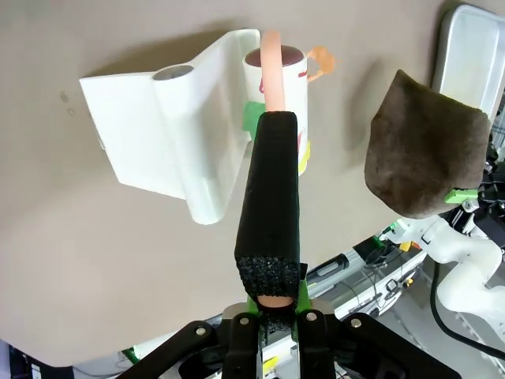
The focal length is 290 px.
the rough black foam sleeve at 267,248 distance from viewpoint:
8.3 cm
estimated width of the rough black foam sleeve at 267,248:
1.9 cm
